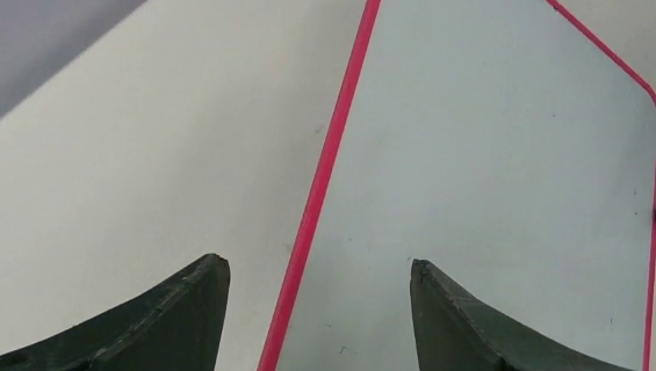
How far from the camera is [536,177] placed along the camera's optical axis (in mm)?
307

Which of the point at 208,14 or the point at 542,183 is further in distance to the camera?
the point at 208,14

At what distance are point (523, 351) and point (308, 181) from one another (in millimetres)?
333

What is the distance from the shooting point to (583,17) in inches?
18.78

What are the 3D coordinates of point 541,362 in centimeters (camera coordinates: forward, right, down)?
(7.4, 3.2, 2.7)

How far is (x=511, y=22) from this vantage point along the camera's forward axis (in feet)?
1.052

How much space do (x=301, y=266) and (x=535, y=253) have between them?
15.6 cm

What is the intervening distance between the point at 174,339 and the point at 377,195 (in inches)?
6.06

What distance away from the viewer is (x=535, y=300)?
0.288 m

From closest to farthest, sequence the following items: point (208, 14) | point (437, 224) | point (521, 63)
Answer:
1. point (437, 224)
2. point (521, 63)
3. point (208, 14)

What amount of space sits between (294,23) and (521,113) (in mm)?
239

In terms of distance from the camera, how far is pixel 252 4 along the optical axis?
472mm

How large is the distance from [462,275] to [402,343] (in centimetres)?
5.3

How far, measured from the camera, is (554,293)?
29.7 centimetres

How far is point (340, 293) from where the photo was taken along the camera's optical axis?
223mm

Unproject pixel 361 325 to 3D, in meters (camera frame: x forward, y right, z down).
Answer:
(0.225, 0.015, 0.063)

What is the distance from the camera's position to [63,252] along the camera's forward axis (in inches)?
15.03

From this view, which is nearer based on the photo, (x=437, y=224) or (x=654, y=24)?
(x=437, y=224)

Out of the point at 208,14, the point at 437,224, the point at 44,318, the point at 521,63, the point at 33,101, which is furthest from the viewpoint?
the point at 208,14

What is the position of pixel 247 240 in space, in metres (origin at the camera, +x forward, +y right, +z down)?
(0.389, -0.062, 0.043)

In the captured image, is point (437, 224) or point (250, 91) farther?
point (250, 91)

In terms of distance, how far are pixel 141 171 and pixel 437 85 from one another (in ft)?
0.827

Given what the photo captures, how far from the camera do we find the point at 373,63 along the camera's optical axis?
25.7 cm
